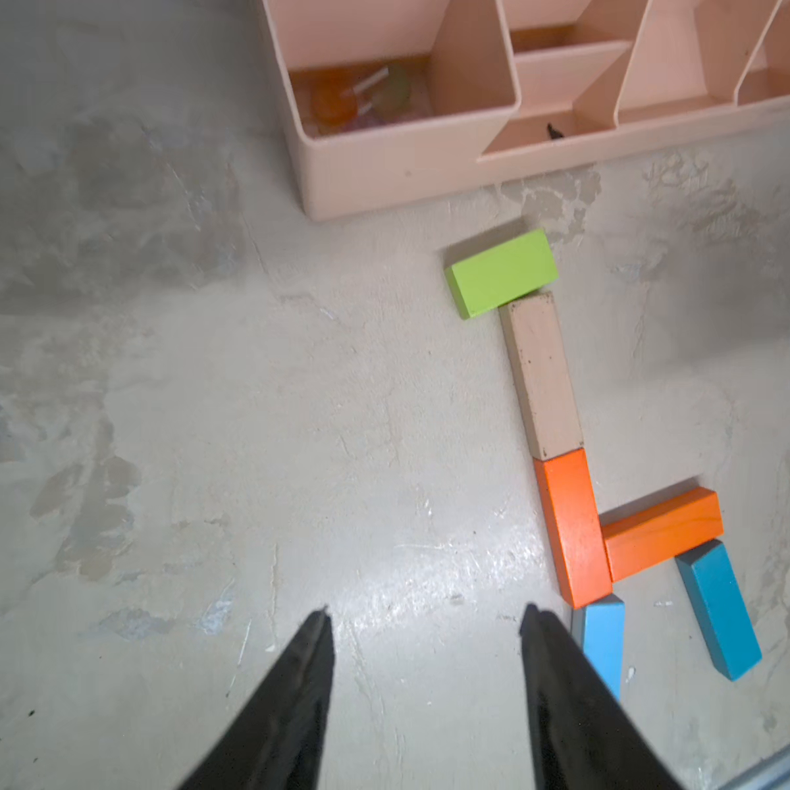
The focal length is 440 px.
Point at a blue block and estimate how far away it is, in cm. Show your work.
Position in the image: (704, 566)
Opposite edges: (698, 547), (743, 673)
Size in pixels = √((743 - 698)² + (673 - 547)²) = 134 px
Actual size ≈ 9.3 cm
Distance from the camera = focal length · actual size / size in pixels = 440 · 9.3 / 134 = 30.5 cm
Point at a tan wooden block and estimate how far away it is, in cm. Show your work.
Position in the image: (529, 316)
Opposite edges: (525, 297), (559, 455)
Size in pixels = √((559 - 525)² + (455 - 297)²) = 162 px
Actual size ≈ 9.0 cm
Distance from the camera = focal length · actual size / size in pixels = 440 · 9.0 / 162 = 24.4 cm
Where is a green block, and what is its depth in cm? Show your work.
Position in the image: (516, 267)
Opposite edges: (453, 295), (551, 254)
Size in pixels = √((551 - 453)² + (295 - 254)²) = 106 px
Actual size ≈ 6.3 cm
Distance from the camera = focal length · actual size / size in pixels = 440 · 6.3 / 106 = 26.2 cm
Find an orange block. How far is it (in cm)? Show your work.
Position in the image: (577, 544)
Opposite edges: (559, 455), (590, 602)
Size in pixels = √((590 - 559)² + (602 - 455)²) = 150 px
Actual size ≈ 9.1 cm
Distance from the camera = focal length · actual size / size in pixels = 440 · 9.1 / 150 = 26.7 cm
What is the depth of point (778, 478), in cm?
32.4
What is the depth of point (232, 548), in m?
0.231
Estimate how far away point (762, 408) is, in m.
0.317
